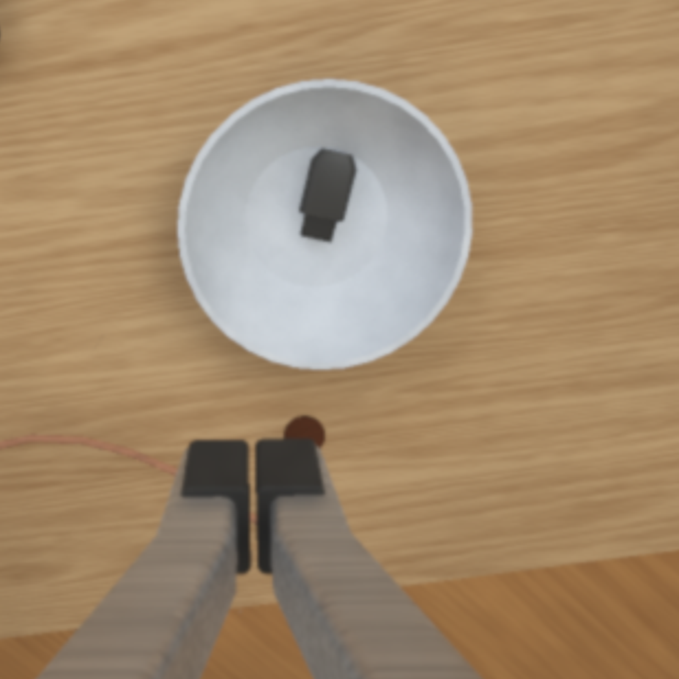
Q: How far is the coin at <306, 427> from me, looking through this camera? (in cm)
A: 37.3 cm
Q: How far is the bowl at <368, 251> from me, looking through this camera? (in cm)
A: 34.5 cm
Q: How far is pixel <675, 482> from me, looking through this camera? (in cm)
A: 41.5 cm
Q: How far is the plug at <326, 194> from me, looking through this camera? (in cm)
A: 32.4 cm
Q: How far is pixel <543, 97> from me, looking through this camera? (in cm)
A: 33.8 cm
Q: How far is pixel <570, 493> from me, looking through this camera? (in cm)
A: 40.8 cm
